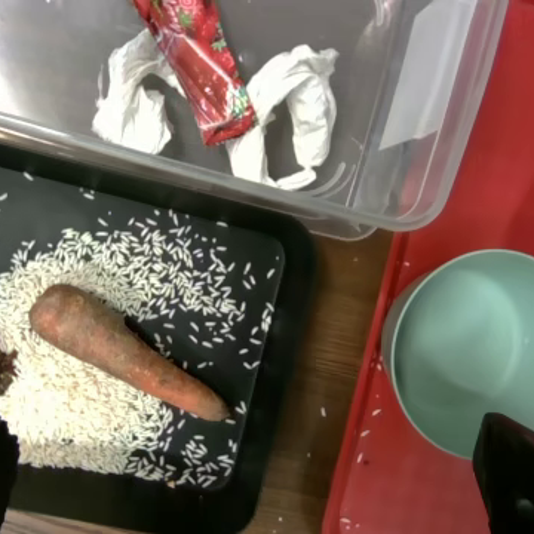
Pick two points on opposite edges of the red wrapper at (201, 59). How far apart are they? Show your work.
True size ~ 3.1 cm
Edge pixels: (176, 73), (226, 47)
Size in the image = sqrt((226 - 176)**2 + (73 - 47)**2) = 56 px
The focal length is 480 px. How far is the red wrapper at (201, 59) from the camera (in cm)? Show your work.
Depth = focal length * true size / size in the image = 480 * 3.1 / 56 = 26.6 cm
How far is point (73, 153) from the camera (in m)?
0.284
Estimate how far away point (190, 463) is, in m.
0.298
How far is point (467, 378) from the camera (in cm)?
31.2
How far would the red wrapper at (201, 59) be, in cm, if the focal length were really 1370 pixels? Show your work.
Depth = focal length * true size / size in the image = 1370 * 3.1 / 56 = 75.8 cm
